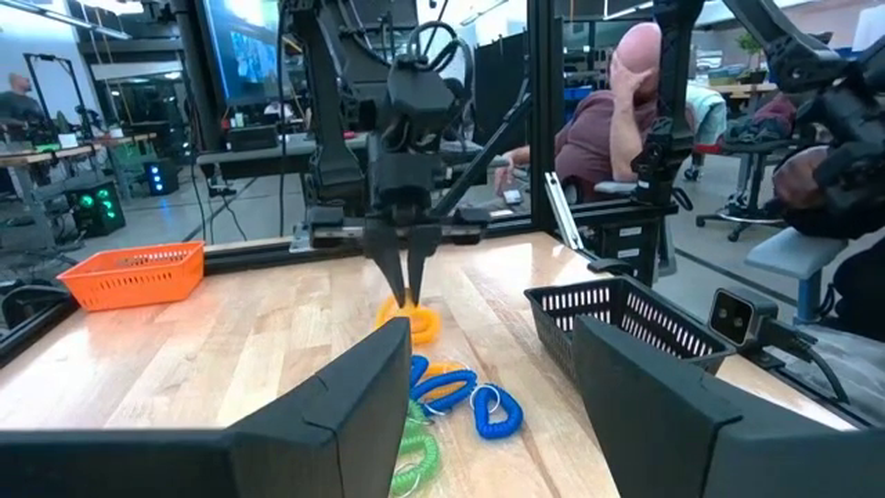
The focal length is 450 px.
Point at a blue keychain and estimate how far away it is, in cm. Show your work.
Pixel: (492, 429)
Opposite edges: (474, 415), (517, 405)
Size in the image = sqrt((517 - 474)^2 + (415 - 405)^2) = 44 px
Real size: about 3.5 cm
Distance from the camera = focal length * real size / size in the image = 450 * 3.5 / 44 = 35.8 cm
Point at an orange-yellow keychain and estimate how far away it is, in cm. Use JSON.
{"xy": [422, 317], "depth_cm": 48.4}
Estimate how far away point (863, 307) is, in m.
0.629
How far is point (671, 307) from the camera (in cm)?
39.7
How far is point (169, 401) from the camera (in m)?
0.402
